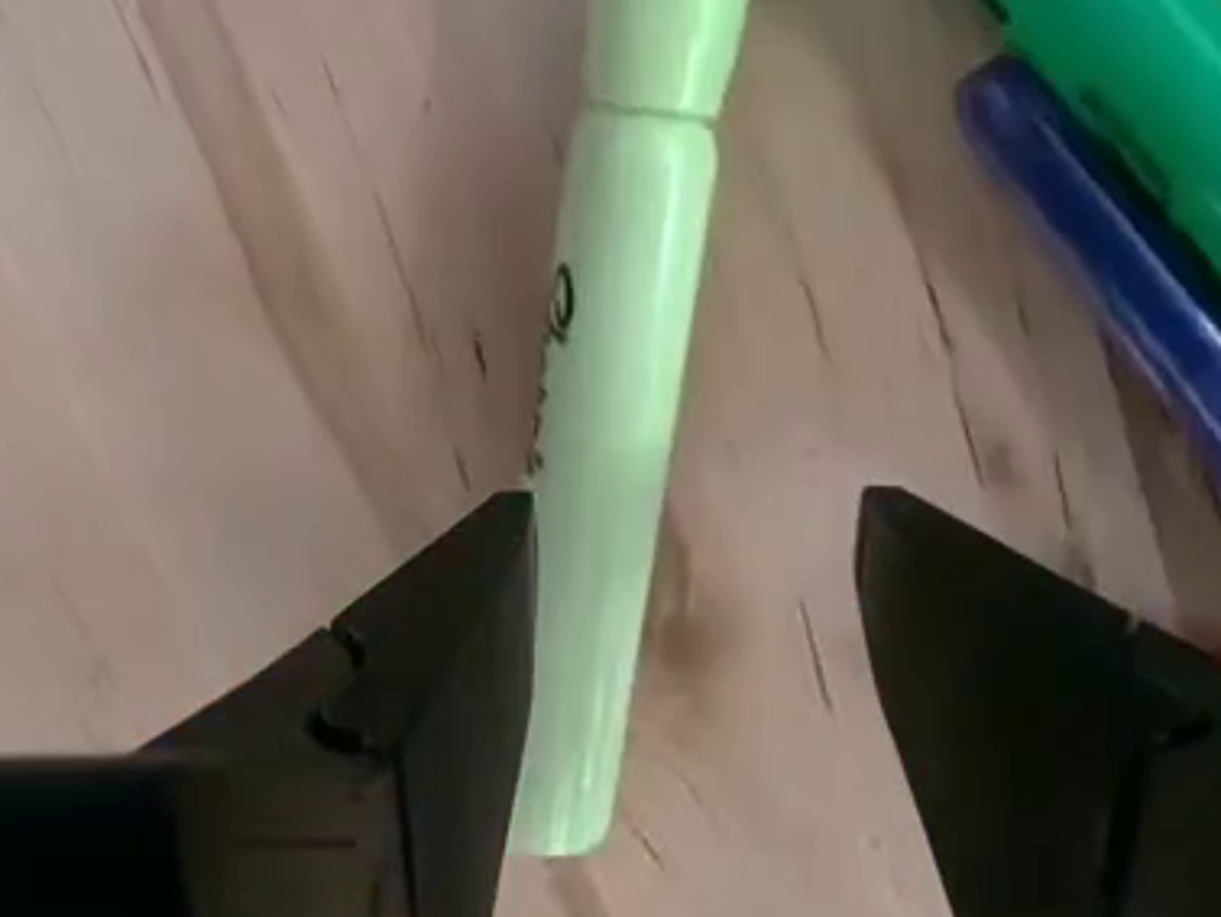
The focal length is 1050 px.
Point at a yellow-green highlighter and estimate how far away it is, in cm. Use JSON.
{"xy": [633, 283], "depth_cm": 10.8}
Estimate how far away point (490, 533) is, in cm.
9.4
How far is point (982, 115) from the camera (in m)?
0.11
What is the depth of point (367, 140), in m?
0.13
